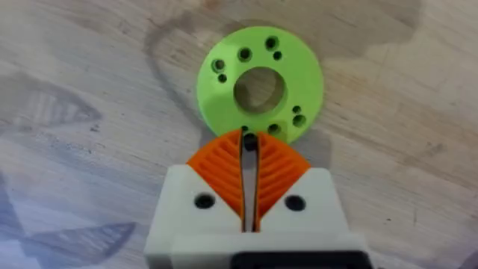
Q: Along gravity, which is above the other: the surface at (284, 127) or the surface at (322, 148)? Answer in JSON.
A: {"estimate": "surface at (284, 127)"}
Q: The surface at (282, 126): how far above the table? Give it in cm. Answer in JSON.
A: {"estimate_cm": 3.6}
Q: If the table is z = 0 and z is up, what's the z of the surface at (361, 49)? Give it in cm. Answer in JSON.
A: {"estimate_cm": 0.0}
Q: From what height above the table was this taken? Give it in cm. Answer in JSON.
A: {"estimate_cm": 21.2}
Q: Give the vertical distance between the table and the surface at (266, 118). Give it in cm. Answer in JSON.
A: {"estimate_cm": 3.6}
